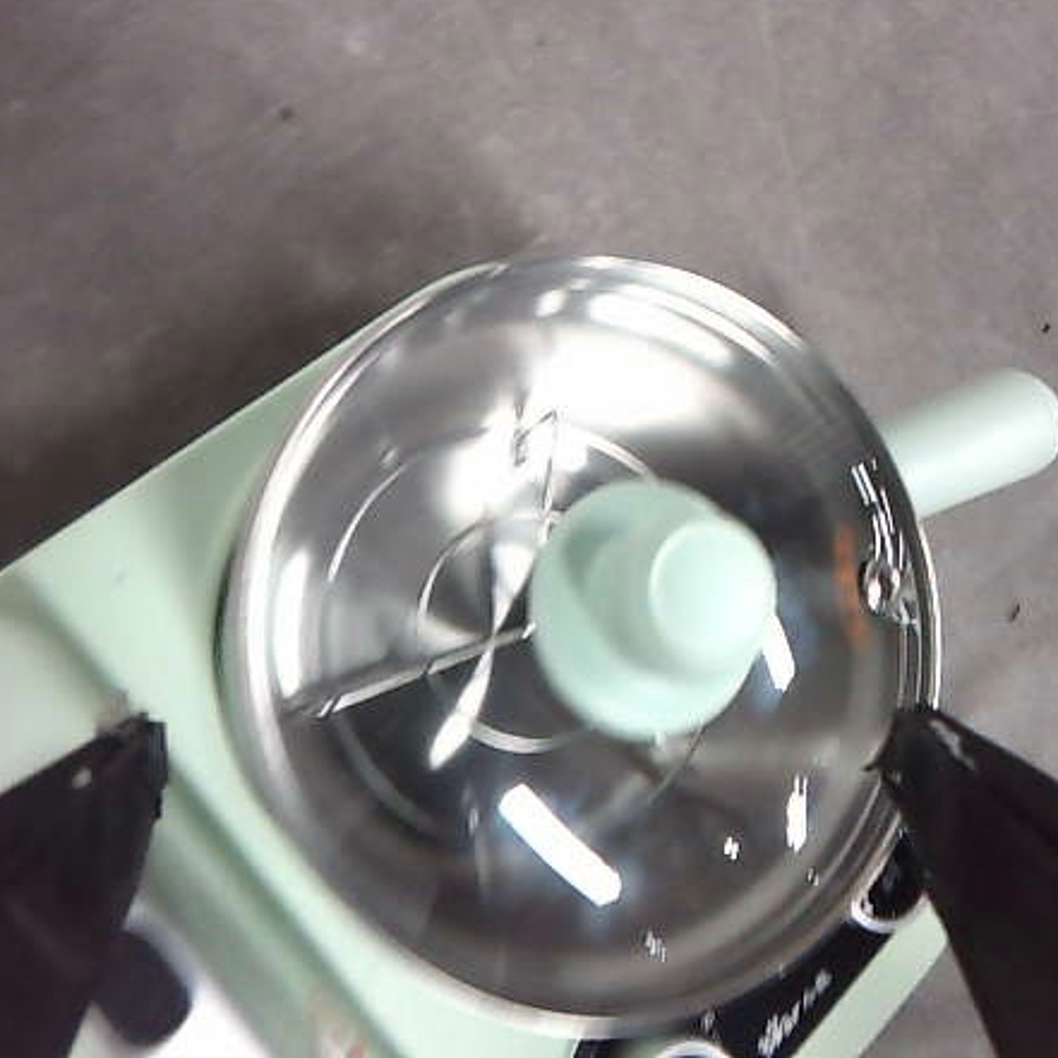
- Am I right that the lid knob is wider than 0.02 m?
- yes
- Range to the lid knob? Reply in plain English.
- 0.188 m or so.
